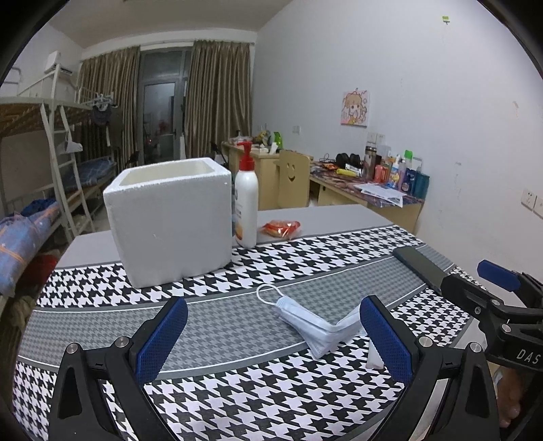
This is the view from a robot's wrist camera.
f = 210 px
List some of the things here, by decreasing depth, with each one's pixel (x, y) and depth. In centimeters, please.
1. brown curtain: [218, 104]; 303.7 cm
2. cartoon girl picture: [355, 110]; 132.8 cm
3. black headphones: [342, 159]; 131.4 cm
4. yellow wooden chair: [294, 167]; 119.4 cm
5. white paper sheet: [395, 196]; 88.2 cm
6. red snack package: [283, 229]; 44.3 cm
7. white pump bottle: [246, 183]; 34.7 cm
8. white foam box: [169, 222]; 25.2 cm
9. white face mask: [322, 337]; 19.3 cm

